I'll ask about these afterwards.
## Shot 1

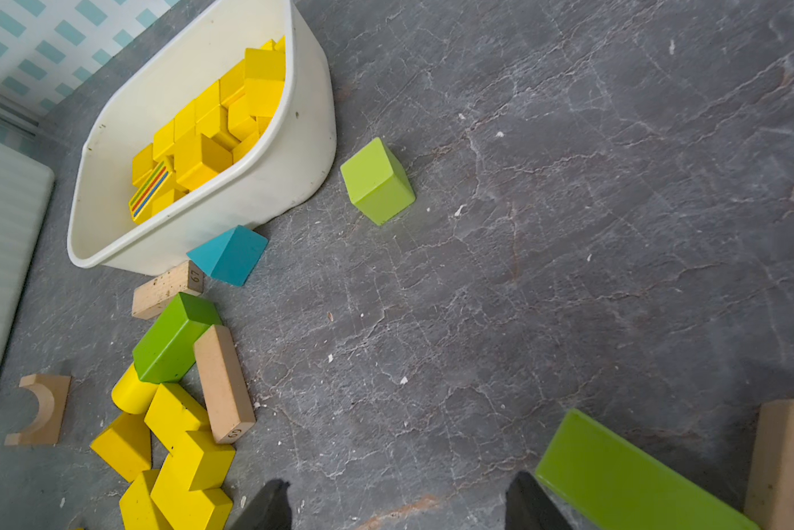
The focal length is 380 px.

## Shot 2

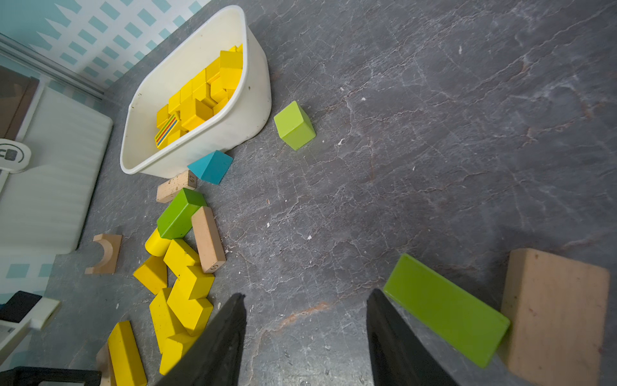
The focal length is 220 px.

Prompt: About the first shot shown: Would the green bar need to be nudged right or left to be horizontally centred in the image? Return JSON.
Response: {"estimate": "right"}

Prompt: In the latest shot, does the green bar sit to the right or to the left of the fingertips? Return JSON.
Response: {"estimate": "left"}

